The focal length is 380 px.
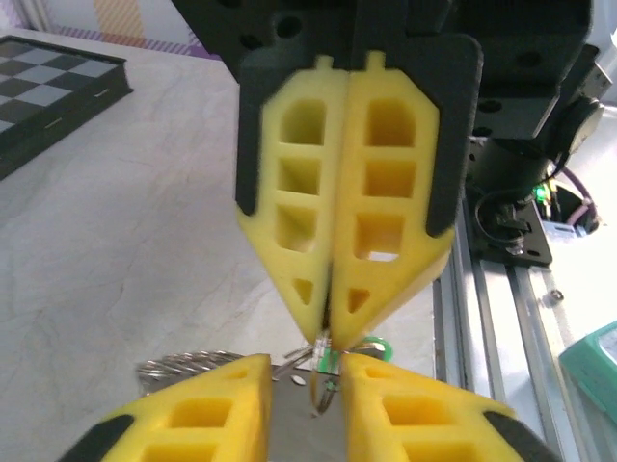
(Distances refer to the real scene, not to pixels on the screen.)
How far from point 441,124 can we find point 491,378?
0.241 m

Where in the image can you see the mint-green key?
(376, 345)

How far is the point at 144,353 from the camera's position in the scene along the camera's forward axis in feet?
0.821

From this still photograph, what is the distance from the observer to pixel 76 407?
223mm

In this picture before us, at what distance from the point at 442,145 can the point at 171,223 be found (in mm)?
301

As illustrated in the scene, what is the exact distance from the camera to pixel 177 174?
1.278 ft

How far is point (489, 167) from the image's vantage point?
1.166ft

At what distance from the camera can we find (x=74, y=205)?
0.345 m

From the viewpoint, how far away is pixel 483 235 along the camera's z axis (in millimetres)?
338

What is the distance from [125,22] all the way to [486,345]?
0.766 meters

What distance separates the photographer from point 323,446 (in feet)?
0.710

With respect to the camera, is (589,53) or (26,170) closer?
(589,53)

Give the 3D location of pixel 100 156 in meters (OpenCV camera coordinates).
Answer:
(-0.216, -0.081, 0.401)

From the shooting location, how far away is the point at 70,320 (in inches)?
10.37

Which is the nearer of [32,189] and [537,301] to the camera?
[537,301]

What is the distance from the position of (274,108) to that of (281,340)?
0.208 m

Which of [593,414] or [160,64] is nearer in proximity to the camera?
[593,414]

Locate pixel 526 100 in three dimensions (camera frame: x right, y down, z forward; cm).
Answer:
(6.4, -3.8, 10.8)
